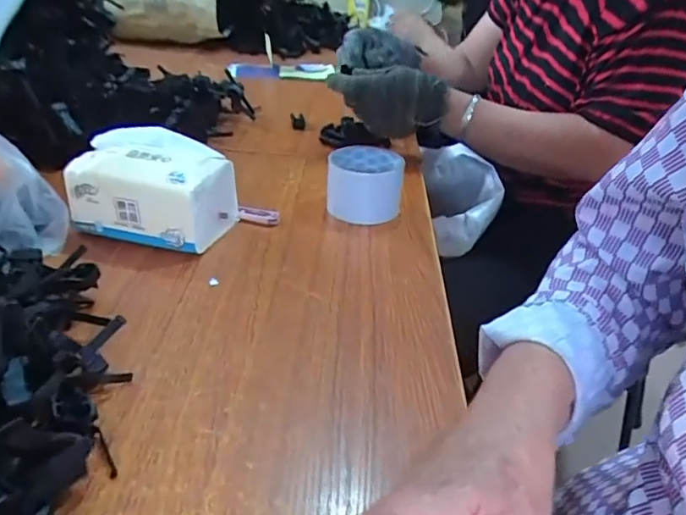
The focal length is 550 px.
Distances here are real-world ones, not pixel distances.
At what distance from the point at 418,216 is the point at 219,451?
0.365m

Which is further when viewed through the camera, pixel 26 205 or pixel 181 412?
pixel 26 205

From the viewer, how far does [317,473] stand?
1.080 ft

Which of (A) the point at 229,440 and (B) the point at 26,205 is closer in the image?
(A) the point at 229,440

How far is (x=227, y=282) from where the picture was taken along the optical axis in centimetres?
49.6

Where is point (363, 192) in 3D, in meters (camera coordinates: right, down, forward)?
(0.022, -0.070, 0.593)

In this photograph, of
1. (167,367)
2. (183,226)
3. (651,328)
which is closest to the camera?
(651,328)

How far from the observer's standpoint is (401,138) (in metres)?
0.762

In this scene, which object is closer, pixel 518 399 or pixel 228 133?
pixel 518 399

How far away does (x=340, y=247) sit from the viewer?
0.560 m

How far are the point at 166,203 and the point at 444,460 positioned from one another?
366 mm

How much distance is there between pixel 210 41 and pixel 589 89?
3.179ft

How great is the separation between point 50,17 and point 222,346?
0.642 metres

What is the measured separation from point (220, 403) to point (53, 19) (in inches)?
27.51

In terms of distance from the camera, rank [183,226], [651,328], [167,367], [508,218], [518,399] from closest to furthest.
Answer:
[518,399] → [651,328] → [167,367] → [183,226] → [508,218]

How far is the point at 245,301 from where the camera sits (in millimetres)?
473

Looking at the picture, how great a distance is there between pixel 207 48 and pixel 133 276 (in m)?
1.009

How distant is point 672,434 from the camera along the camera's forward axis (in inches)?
9.94

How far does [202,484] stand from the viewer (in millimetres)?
320

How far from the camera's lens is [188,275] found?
503 mm

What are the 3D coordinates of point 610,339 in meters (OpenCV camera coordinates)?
(0.150, 0.046, 0.301)

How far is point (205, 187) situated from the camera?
20.24 inches

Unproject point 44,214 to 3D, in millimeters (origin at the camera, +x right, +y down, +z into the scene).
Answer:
(-276, -40, 527)
